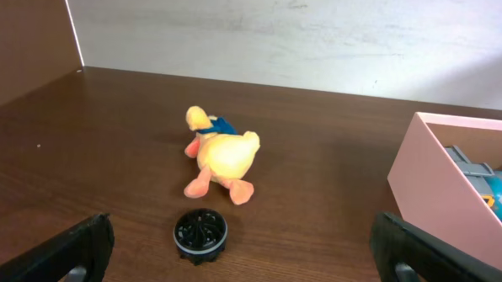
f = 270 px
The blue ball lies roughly 33.1cm from the fingertips.
